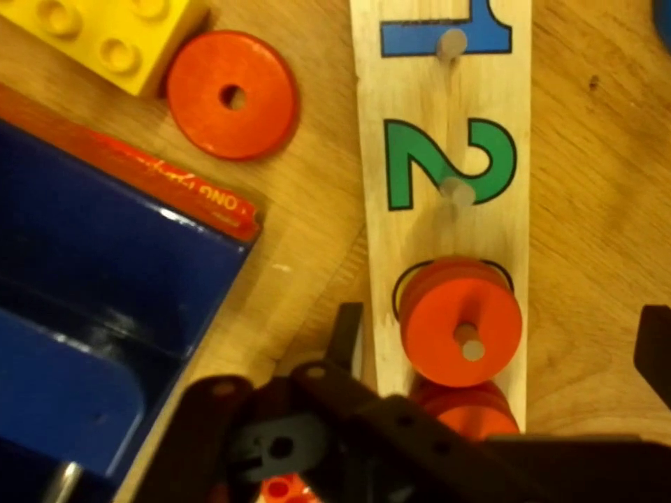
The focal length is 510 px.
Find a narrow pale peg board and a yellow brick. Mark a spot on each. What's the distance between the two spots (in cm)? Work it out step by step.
Narrow pale peg board: pixel (437, 105), depth ≈ 15.8 cm
Yellow brick: pixel (120, 35), depth ≈ 13.2 cm
Offset in the image plane ≈ 8.4 cm
Depth offset = 15.8 - 13.2 = 2.6 cm
Distance = √(offset in the image plane² + depth offset²) = √(8.4² + 2.6²) = 8.8 cm
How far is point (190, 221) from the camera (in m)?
0.14
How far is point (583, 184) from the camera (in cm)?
17.9
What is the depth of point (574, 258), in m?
0.18
